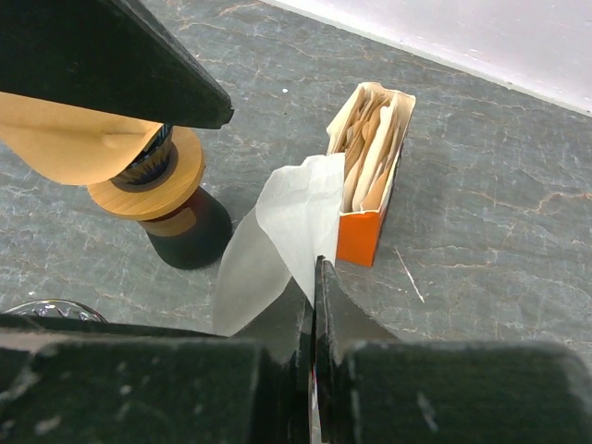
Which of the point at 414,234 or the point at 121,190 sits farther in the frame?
the point at 414,234

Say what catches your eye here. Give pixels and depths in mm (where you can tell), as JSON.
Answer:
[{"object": "box", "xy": [364, 236], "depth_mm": 365}, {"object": "black vessel", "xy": [188, 242], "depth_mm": 418}, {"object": "filter", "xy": [290, 213]}]

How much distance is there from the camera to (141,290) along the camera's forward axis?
452 millimetres

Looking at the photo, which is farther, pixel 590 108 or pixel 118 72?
pixel 590 108

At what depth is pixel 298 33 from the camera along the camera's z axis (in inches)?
24.24

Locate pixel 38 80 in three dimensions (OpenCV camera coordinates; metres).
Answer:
(-0.069, -0.038, 0.112)

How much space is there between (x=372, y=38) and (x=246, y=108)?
224 millimetres

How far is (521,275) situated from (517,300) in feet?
0.10

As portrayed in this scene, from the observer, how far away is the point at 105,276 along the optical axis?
46.4 cm

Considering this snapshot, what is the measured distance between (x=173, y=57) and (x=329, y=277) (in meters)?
0.07

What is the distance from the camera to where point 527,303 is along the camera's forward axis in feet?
1.31

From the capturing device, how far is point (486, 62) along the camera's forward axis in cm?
54.7

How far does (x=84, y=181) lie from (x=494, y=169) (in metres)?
0.43

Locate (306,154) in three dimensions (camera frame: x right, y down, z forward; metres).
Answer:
(0.015, -0.087, 0.511)

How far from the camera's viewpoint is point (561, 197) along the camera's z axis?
0.45 metres

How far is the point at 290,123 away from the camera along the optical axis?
21.14 inches

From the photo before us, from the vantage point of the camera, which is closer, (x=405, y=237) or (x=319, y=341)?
(x=319, y=341)

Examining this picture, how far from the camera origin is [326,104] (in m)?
0.55
